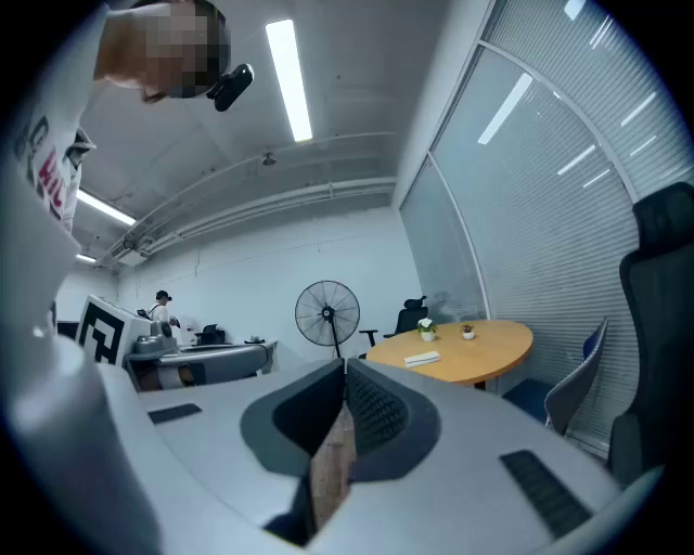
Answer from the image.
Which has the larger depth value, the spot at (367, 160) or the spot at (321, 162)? the spot at (367, 160)
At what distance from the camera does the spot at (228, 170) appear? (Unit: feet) 7.0 feet
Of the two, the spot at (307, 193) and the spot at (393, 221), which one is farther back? the spot at (393, 221)
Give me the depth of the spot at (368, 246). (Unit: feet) 8.4 feet
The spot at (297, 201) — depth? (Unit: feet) 7.4 feet
